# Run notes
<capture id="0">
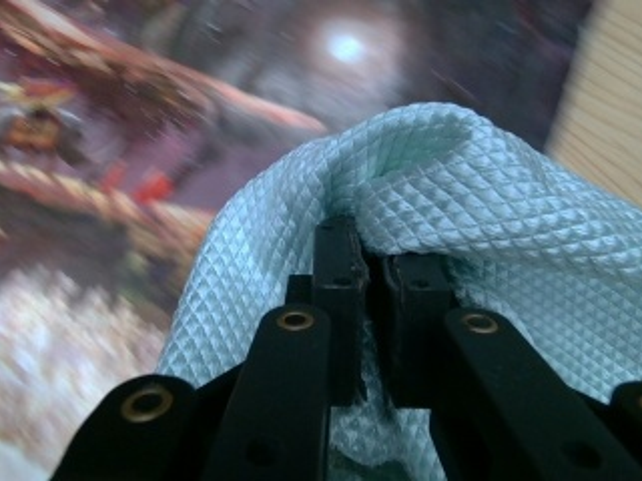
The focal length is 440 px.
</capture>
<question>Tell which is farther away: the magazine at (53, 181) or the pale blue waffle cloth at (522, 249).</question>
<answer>the magazine</answer>
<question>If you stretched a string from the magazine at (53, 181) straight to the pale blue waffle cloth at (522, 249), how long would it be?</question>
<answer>0.126 m</answer>
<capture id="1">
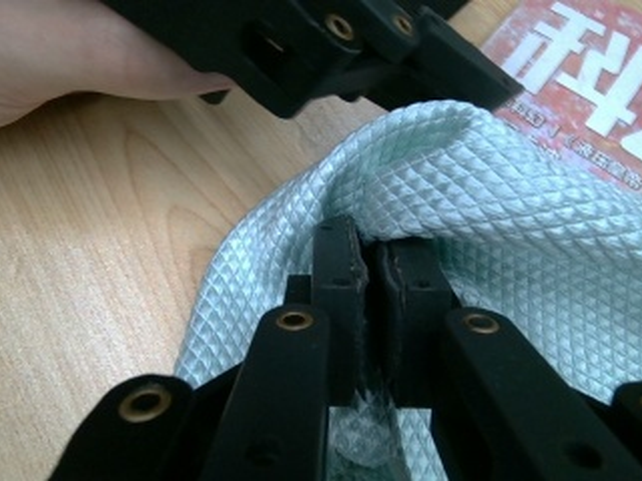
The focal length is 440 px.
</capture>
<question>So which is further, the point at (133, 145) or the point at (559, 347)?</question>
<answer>the point at (133, 145)</answer>
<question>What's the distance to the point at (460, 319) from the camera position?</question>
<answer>0.072 m</answer>
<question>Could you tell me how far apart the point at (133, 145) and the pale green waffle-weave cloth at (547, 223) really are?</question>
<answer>0.118 m</answer>
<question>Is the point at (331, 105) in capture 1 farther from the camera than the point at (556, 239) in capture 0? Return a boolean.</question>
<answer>true</answer>
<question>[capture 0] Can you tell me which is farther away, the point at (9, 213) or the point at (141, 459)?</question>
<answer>the point at (9, 213)</answer>
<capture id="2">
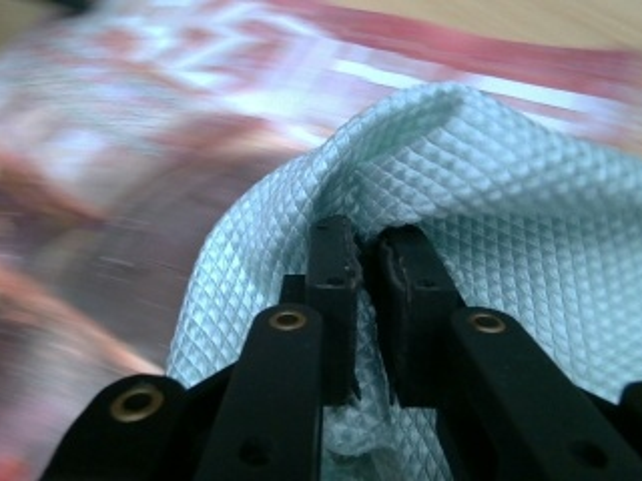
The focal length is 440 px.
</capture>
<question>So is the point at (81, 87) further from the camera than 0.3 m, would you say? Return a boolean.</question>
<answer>false</answer>
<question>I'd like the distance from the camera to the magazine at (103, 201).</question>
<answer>0.134 m</answer>
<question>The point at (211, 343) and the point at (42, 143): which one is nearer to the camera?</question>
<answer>the point at (211, 343)</answer>
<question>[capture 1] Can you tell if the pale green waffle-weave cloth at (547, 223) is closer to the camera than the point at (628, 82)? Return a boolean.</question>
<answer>true</answer>
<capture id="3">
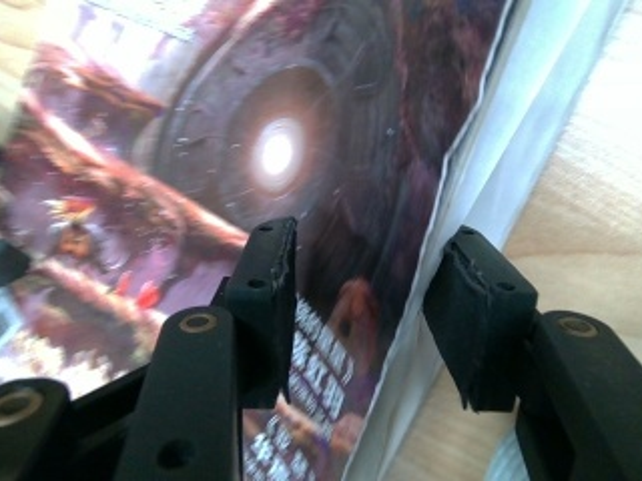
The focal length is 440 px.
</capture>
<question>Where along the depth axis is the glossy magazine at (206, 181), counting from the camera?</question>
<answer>0.142 m</answer>
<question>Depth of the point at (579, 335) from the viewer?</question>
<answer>0.067 m</answer>
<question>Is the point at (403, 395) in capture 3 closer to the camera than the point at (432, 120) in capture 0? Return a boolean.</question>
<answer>false</answer>
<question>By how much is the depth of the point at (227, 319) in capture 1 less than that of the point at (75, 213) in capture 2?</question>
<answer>0.037 m</answer>
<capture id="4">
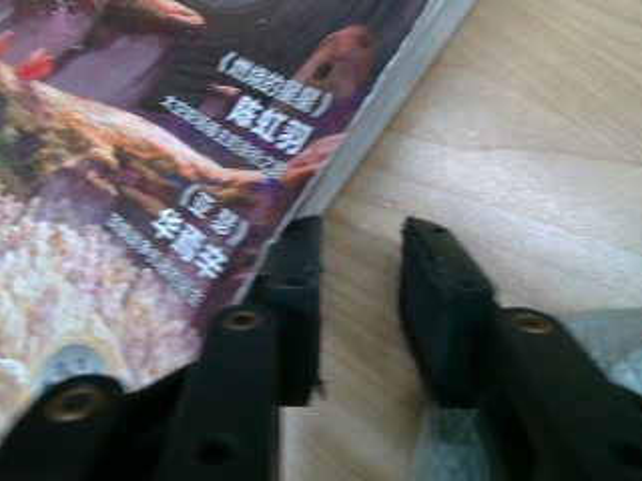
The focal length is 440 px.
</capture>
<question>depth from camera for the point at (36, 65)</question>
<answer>0.113 m</answer>
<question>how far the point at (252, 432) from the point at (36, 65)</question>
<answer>0.113 m</answer>
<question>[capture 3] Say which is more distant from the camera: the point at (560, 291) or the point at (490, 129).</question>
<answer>the point at (560, 291)</answer>
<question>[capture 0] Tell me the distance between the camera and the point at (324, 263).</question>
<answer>0.083 m</answer>
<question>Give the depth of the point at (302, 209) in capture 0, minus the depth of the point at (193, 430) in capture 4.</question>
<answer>0.045 m</answer>
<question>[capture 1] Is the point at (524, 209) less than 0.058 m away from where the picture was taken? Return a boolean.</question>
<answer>false</answer>
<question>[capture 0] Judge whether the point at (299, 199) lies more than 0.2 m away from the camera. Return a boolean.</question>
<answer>false</answer>
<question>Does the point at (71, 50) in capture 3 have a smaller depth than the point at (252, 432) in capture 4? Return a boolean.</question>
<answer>false</answer>
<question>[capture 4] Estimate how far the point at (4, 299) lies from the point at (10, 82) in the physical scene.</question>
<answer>0.056 m</answer>
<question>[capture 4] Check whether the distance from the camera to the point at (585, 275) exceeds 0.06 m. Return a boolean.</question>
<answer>true</answer>
